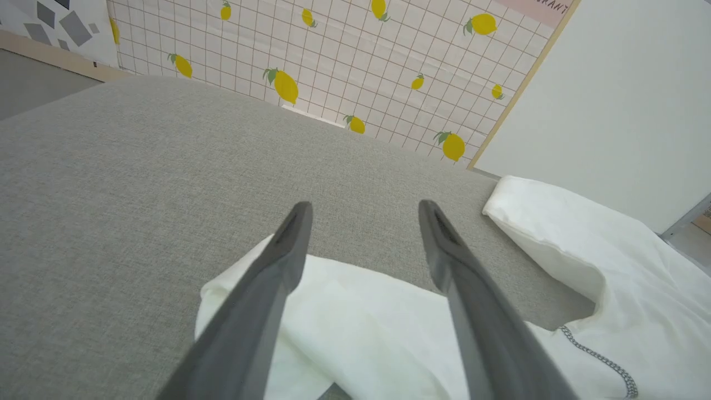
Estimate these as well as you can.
Tell me how far it is between the spot at 343,284 and the lemon-patterned wall at pixel 345,55. Roughly is fine.
=> 0.78 metres
Any idea how far the spot at 532,90 is from the spot at 403,218? Roughly is fine.
=> 0.99 metres
Is the lemon-patterned wall at pixel 345,55 more in the foreground than the spot at 532,90? Write 1 for yes and 0 for no.
=> 1
In the actual world, the spot at 500,250 is how far from the spot at 254,282? Roughly is fine.
=> 0.27 metres
what is distance of the spot at 185,136 to the camera
Roughly is fine.
=> 0.27 metres
For this image, determine the depth of the spot at 182,44. Roughly is fine.
=> 0.83 metres
